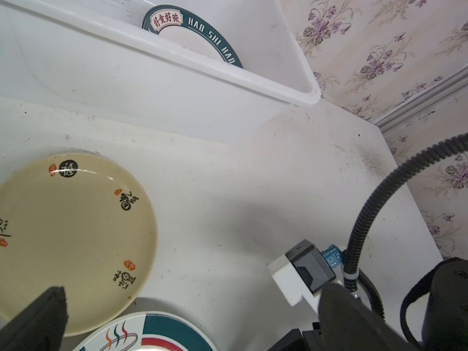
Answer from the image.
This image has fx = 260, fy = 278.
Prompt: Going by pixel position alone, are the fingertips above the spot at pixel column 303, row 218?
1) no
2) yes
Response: 1) no

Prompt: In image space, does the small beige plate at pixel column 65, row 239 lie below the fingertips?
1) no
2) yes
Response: 1) no

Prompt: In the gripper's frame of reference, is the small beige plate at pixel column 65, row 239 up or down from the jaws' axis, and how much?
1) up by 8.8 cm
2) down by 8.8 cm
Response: 2) down by 8.8 cm

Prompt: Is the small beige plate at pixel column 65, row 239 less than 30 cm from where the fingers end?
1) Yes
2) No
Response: 1) Yes

